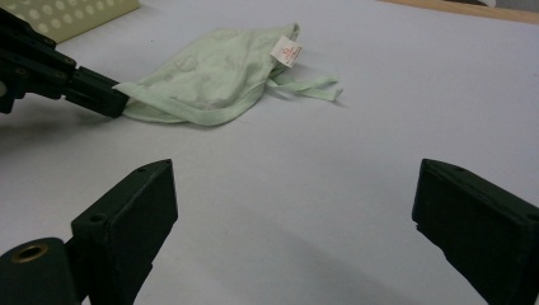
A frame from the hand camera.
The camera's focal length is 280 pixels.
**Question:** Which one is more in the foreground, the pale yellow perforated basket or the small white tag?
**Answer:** It's the small white tag.

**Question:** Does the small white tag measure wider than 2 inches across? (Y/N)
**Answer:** N.

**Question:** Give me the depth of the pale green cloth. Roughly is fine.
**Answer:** It's about 9 inches away.

